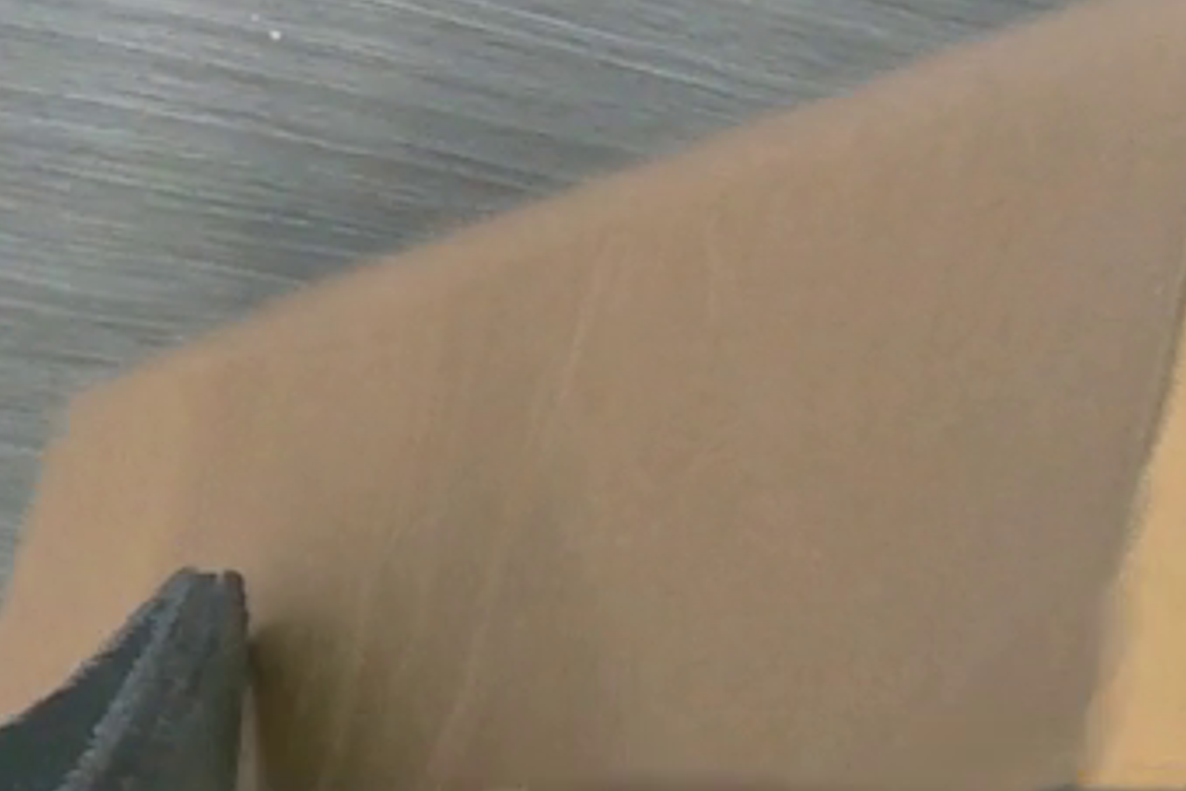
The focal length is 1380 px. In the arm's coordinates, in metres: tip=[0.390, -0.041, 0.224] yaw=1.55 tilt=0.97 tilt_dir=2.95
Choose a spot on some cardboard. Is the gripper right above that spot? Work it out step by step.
Cardboard: pixel (984, 435)
Where the gripper would land: (378, 609)
Error right in the picture: about 0.024 m
Error up in the picture: about 0.013 m
Picture right, in the arm's axes = (cos(yaw), sin(yaw)) = (cos(1.55), sin(1.55)) = (0.021, 1.000)
Picture up, in the arm's axes = (-sin(yaw), cos(yaw)) = (-1.000, 0.021)
Move = error right * picture right + error up * picture up = 0.024 * (0.021, 1.000) + 0.013 * (-1.000, 0.021) = (-0.012, 0.024) m
Goal = tip + move = (0.390, -0.041) + (-0.012, 0.024) = (0.378, -0.017) m
Distance to move = sqrt((-0.012)^2 + 0.024^2) = 0.027 m
Lined up (within 0.02 m)? 0.027 >= 0.02, so no
